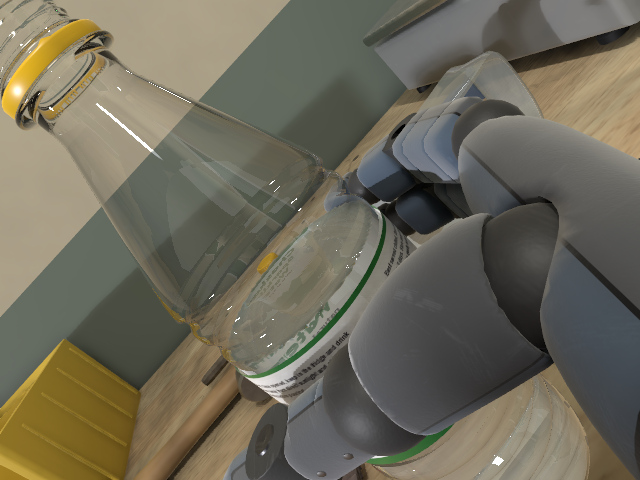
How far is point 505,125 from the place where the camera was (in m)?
0.10

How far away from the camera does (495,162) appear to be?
8.7cm

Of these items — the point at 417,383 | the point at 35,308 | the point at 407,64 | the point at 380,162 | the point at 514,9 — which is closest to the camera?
the point at 417,383

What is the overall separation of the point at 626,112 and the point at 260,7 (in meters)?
0.49

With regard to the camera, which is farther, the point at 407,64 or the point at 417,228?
the point at 407,64

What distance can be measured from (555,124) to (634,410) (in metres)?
0.06

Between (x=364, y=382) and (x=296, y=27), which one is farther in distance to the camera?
(x=296, y=27)

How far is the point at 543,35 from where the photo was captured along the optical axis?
36.6 centimetres

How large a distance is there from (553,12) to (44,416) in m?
0.56

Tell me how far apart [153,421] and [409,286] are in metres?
0.53

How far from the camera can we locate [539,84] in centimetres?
37.9

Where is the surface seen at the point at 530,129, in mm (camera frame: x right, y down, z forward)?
(40, -21, 89)

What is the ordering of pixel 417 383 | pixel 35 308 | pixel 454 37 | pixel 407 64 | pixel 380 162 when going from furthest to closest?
pixel 35 308, pixel 407 64, pixel 454 37, pixel 380 162, pixel 417 383

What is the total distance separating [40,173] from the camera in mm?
586

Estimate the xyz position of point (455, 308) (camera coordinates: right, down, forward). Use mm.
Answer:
(20, 10, 71)

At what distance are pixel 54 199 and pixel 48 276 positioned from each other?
101 millimetres

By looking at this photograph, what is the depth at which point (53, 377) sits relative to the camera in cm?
51.5

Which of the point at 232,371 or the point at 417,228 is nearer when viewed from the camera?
the point at 417,228

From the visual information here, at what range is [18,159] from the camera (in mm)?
577

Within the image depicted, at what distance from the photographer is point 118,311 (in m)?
0.64

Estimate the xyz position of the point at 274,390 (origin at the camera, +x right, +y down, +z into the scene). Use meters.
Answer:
(-0.013, 0.042, 0.129)

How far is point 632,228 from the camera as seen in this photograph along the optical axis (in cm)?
5.6

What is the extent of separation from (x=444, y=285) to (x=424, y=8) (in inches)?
16.77
